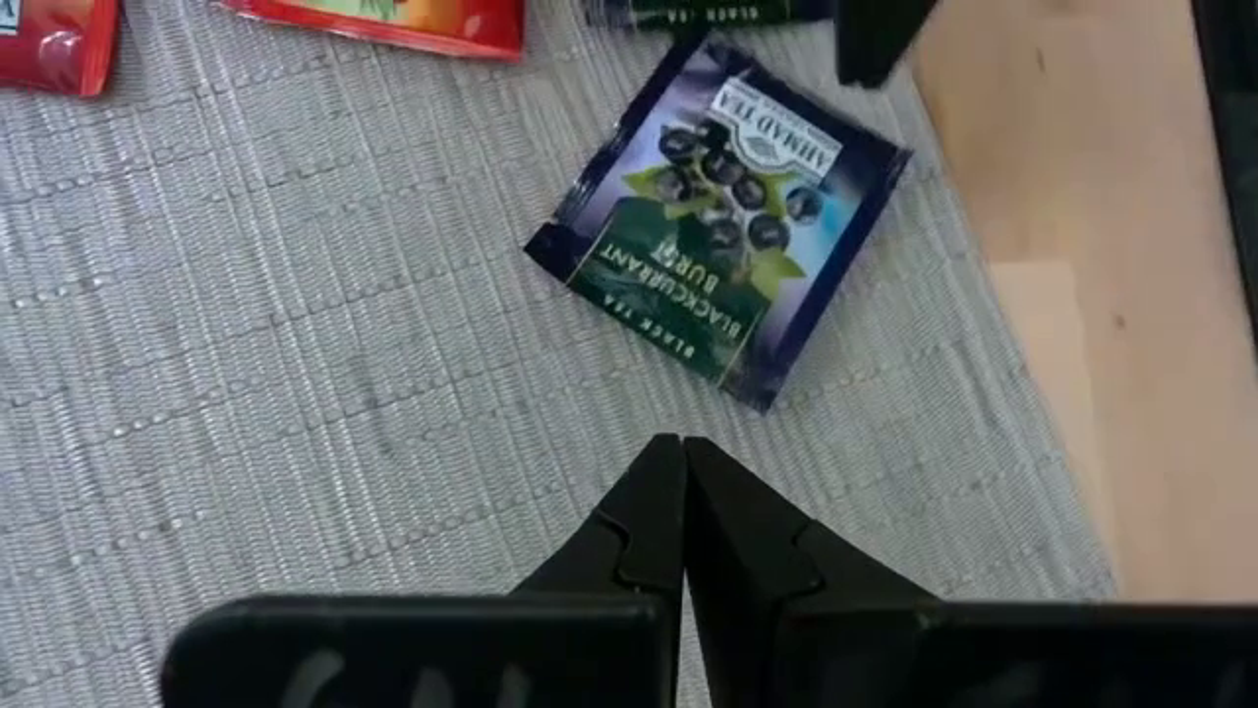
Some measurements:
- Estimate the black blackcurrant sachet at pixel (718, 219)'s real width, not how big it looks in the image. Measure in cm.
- I'd estimate 6.3 cm.
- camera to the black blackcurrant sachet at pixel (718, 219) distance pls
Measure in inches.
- Depth: 5.9 in.
